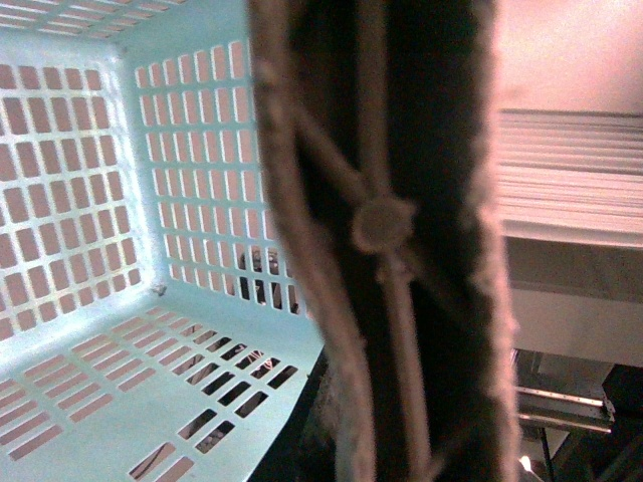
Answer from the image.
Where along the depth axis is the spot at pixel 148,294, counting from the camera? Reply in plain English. The spot at pixel 148,294 sits 33.6 cm from the camera.
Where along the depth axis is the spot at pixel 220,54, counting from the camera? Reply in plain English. The spot at pixel 220,54 sits 25.3 cm from the camera.
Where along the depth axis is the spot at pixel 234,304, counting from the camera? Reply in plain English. The spot at pixel 234,304 sits 30.9 cm from the camera.
